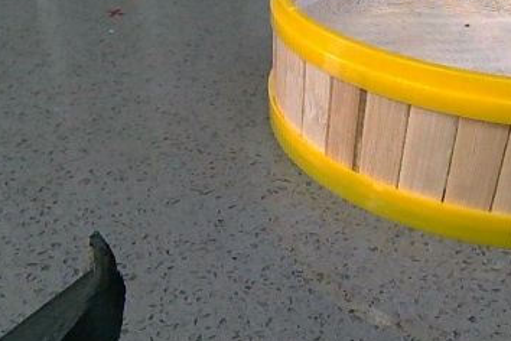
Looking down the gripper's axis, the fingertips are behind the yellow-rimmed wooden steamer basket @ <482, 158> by 97 mm.
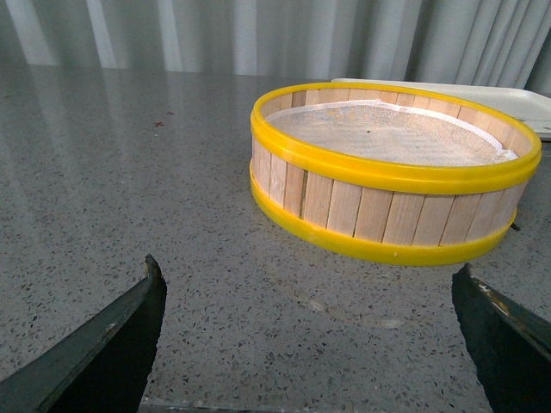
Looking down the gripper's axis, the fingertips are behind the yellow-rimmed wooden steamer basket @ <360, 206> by 100 mm.
